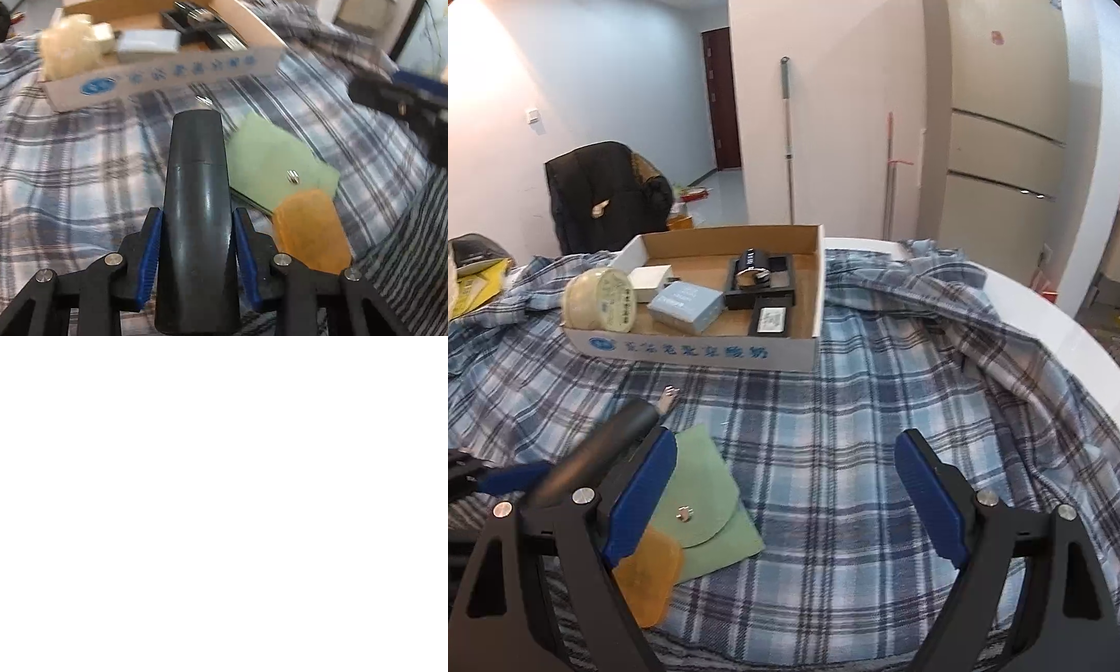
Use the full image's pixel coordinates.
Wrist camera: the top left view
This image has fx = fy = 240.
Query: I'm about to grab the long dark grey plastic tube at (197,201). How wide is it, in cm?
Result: 3.4 centimeters.
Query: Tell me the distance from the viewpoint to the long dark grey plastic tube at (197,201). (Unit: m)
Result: 0.115 meters.
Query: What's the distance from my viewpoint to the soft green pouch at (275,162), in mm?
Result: 172 millimeters.
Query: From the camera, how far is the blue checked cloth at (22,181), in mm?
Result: 144 millimeters.
